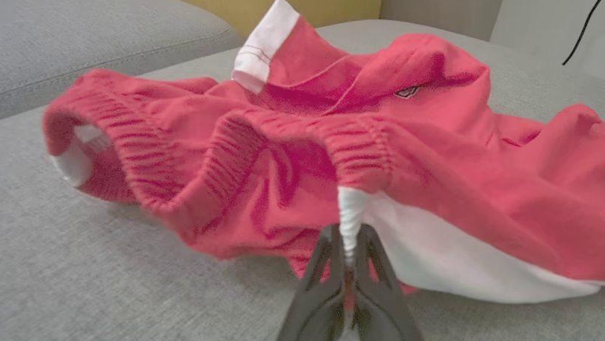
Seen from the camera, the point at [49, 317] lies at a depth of 128 mm.
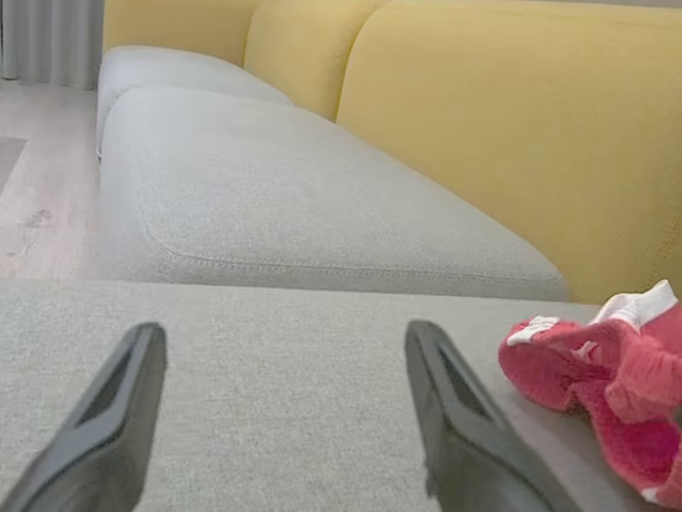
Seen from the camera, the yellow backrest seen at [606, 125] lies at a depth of 841 mm.
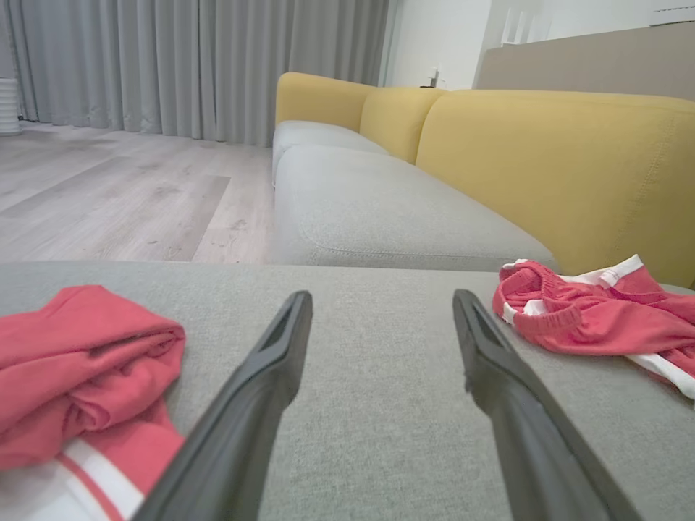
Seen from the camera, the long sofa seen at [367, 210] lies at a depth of 707 mm.
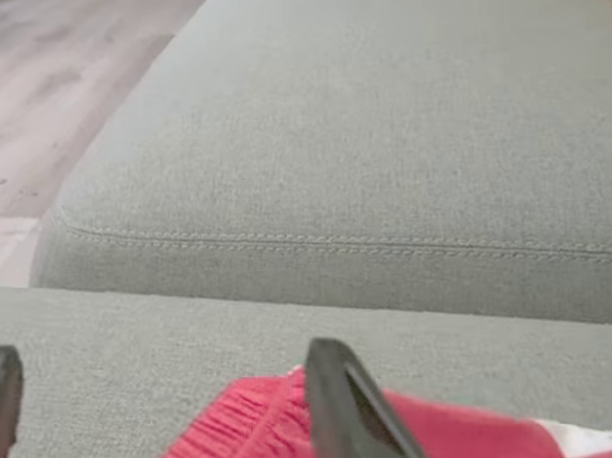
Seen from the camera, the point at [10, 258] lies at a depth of 1079 mm.
